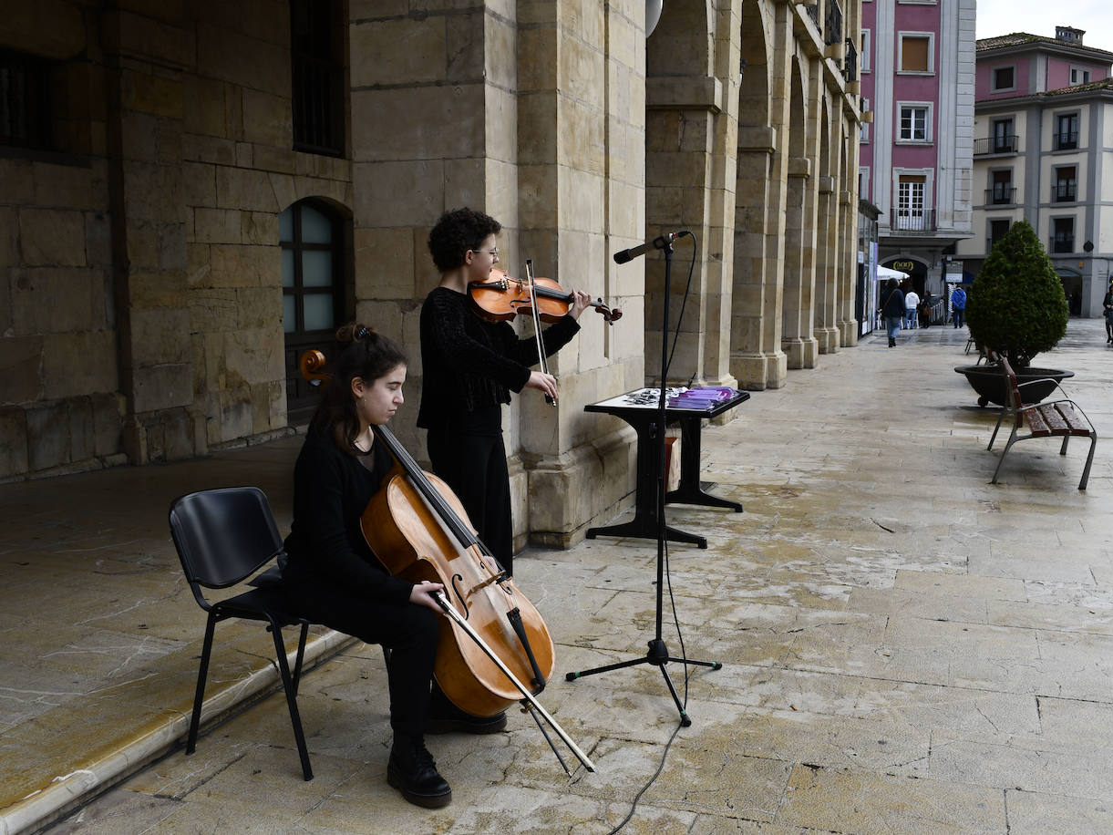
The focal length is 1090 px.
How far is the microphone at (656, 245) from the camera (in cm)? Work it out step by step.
Edge pixels: (613, 260), (689, 231)
Real size parallel to the image plane ≈ 32.9 cm
Size in pixels = √((689 − 613)² + (260 − 231)²) = 81 px
Distance from the camera = focal length × real size / size in pixels = 1090 × 32.9 / 81 = 442.7 cm
